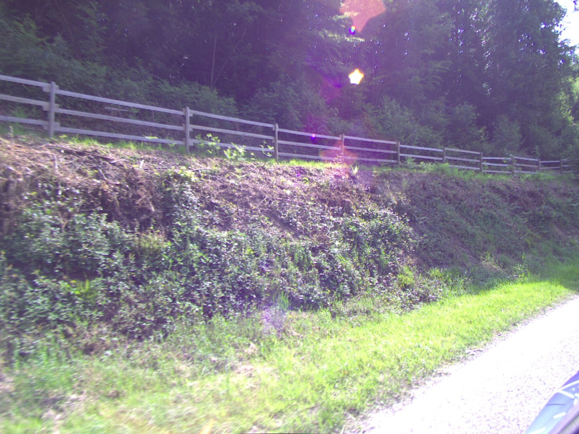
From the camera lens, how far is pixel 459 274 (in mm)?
8743

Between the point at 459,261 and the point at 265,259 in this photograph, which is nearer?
the point at 265,259

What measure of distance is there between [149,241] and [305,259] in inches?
116

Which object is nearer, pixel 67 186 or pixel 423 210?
pixel 67 186

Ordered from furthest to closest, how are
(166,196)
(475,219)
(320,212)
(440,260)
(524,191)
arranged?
(524,191) → (475,219) → (440,260) → (320,212) → (166,196)

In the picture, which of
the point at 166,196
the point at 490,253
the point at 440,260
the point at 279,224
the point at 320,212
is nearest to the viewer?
the point at 166,196

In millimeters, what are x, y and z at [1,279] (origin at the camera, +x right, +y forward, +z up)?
(-3303, 4051, -691)

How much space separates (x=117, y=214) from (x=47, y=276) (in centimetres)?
135

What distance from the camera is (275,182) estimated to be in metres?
8.36

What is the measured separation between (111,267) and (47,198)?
1.32 metres

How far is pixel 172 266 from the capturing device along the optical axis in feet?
17.9

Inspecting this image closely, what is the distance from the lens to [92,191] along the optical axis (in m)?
5.34

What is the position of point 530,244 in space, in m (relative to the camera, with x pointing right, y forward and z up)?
(8.10, 12.31, -0.88)

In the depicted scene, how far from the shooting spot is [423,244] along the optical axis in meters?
9.48

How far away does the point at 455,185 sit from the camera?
13.1 m

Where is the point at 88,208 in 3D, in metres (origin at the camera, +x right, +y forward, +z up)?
(-2.98, 5.24, 0.13)

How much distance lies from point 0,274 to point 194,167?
12.2 feet

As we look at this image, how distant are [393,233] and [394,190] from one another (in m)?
1.73

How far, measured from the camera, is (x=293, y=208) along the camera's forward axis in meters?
7.80

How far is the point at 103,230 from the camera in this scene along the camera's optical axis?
16.7 feet

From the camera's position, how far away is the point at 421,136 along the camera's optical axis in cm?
1932

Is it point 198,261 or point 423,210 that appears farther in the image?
point 423,210

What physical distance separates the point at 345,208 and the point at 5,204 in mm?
6818
